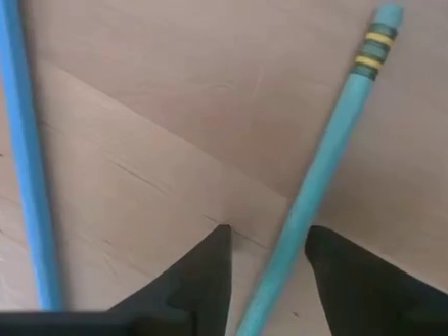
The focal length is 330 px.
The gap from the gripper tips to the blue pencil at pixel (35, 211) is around 7.3 centimetres.
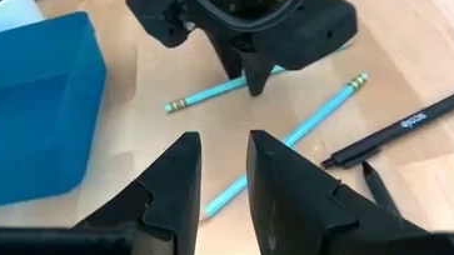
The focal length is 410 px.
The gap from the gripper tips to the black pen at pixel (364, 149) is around 21.2 centimetres.
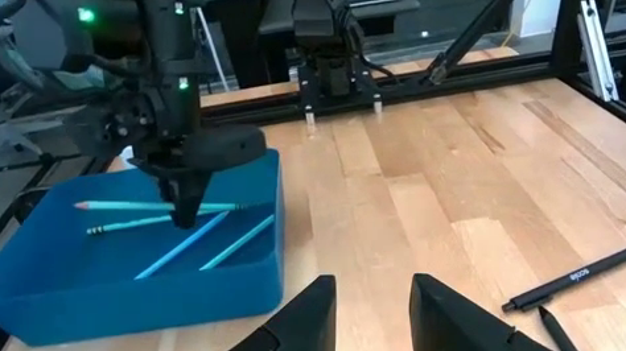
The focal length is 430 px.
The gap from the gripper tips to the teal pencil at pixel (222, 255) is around 34.7 centimetres.
